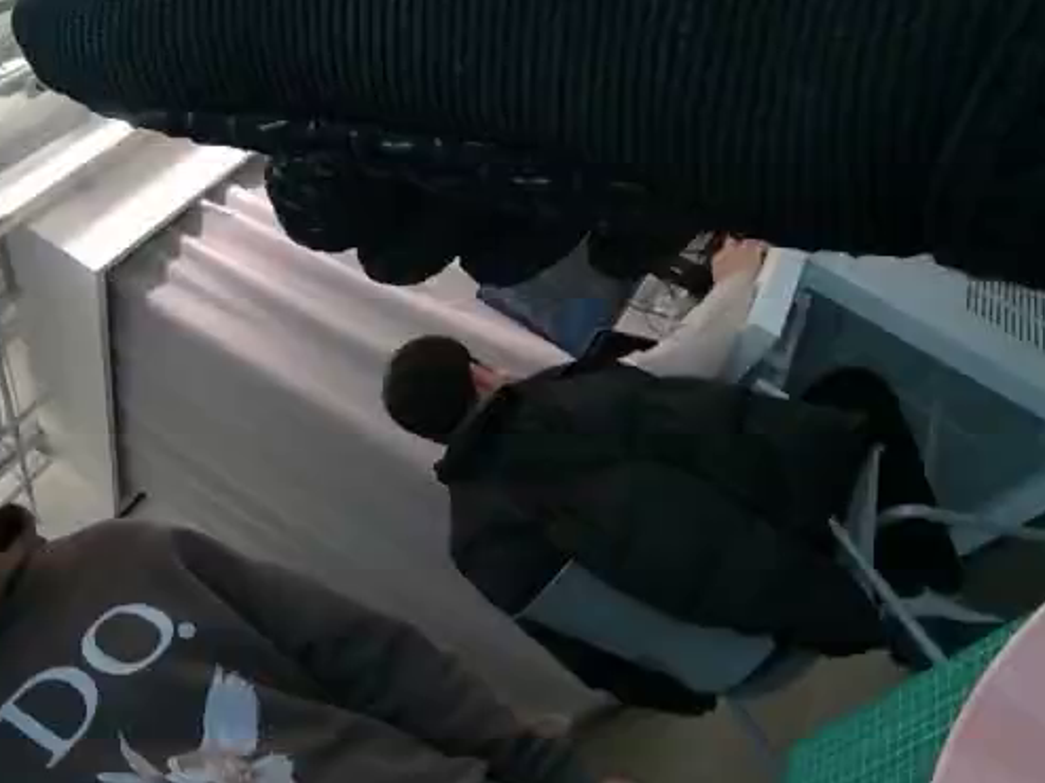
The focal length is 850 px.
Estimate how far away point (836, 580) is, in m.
1.098
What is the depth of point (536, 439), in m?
1.272
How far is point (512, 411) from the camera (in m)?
1.312
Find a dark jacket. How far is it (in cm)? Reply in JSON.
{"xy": [692, 492], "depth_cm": 113.4}
